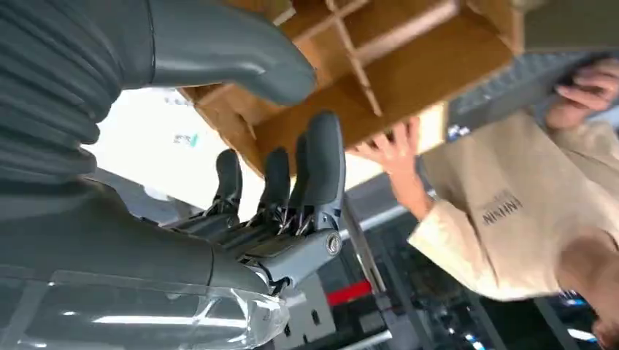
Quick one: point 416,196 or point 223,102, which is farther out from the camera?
Point 416,196

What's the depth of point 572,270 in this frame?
691 millimeters

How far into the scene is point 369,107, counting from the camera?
256 millimeters

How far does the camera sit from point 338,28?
196 millimeters

